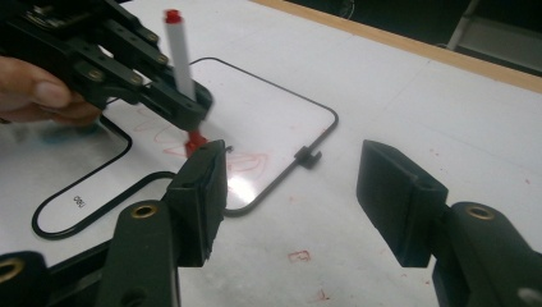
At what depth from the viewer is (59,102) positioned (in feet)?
0.60

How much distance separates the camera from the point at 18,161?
0.24 m

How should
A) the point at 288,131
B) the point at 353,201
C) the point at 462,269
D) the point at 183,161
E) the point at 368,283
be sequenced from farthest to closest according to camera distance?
1. the point at 288,131
2. the point at 183,161
3. the point at 353,201
4. the point at 368,283
5. the point at 462,269

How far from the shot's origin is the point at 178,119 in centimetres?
18.7

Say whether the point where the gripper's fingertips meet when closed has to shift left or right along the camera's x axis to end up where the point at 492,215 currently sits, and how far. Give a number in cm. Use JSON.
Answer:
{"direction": "right", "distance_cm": 4.5}

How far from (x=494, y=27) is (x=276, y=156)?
159.3 cm

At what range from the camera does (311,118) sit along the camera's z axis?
0.28 meters

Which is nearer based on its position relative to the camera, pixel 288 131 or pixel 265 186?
pixel 265 186

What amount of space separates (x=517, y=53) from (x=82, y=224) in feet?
5.75

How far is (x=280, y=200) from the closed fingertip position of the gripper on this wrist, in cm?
10.5

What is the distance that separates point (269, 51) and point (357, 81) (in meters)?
0.13

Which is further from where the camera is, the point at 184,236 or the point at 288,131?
the point at 288,131

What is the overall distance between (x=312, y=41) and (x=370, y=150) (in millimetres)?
360

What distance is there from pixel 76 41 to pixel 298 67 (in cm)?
24.6

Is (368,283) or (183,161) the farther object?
(183,161)

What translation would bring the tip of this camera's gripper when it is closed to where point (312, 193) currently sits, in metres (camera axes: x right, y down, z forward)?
(0.024, 0.025, 0.106)

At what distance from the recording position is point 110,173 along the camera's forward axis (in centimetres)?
22.4

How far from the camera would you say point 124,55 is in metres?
0.21

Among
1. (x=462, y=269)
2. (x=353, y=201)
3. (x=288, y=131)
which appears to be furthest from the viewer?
(x=288, y=131)

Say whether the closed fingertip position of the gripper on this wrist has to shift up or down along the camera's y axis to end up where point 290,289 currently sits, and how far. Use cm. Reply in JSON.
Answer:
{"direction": "down", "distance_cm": 7.6}

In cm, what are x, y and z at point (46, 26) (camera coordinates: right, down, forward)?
(-13.8, -7.8, 17.0)

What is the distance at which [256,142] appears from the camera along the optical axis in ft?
0.83

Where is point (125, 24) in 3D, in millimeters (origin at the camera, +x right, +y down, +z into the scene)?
(-110, -98, 210)

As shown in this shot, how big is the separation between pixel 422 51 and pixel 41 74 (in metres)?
0.45

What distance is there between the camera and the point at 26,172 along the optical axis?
22.8 cm

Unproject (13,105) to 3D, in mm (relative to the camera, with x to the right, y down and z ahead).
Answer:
(-186, -34, 200)

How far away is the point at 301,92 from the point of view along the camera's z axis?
1.044ft
